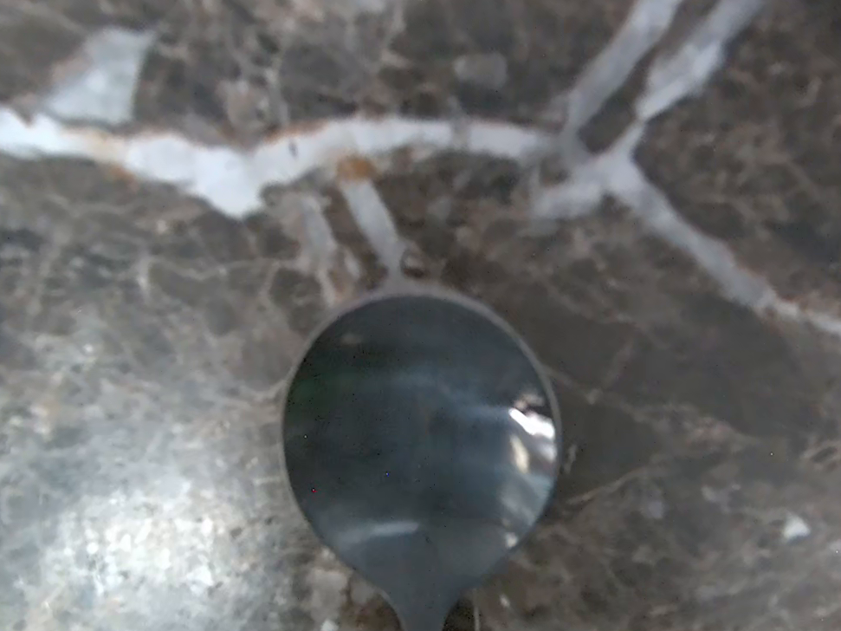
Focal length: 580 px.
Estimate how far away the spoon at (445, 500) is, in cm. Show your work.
True size ≈ 3.4 cm
Endpoints: (338, 556), (559, 441)
Size in the image = sqrt((559 - 338)^2 + (556 - 441)^2) = 249 px
Depth = focal length * true size / size in the image = 580 * 3.4 / 249 = 7.9 cm
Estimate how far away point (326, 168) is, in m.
0.071
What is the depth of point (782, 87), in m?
0.069
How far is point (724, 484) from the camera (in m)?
0.085
